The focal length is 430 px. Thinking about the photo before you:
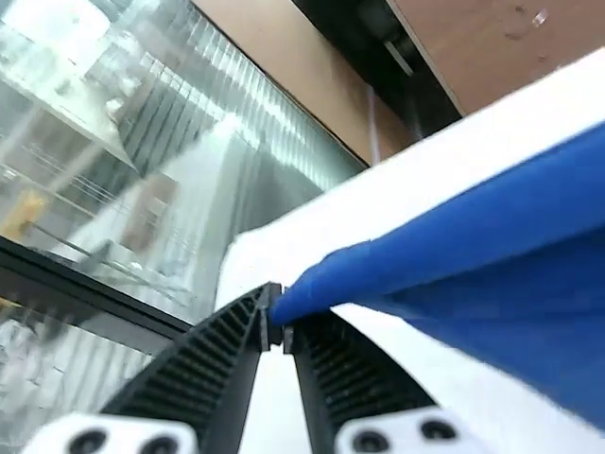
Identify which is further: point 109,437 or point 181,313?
point 181,313

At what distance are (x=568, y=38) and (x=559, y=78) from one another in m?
0.80

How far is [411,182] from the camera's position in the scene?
0.55 m

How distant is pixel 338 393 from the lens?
0.09m

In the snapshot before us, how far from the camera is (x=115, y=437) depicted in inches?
2.78

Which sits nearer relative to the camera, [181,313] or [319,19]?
[181,313]

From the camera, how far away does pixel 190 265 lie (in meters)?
0.79

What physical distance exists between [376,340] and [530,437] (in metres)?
0.17

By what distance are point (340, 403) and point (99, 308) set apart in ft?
1.98

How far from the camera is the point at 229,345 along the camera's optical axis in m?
0.10

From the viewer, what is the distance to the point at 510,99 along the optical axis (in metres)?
0.52

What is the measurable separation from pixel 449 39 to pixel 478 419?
1.10 m

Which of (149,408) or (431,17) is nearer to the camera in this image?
(149,408)

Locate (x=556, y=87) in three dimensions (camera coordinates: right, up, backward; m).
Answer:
(0.287, 0.158, -0.485)

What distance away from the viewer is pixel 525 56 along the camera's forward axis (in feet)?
3.86

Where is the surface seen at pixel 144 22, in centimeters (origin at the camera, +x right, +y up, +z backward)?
(-37.6, 48.6, -101.9)

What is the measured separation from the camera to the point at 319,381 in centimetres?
9.0
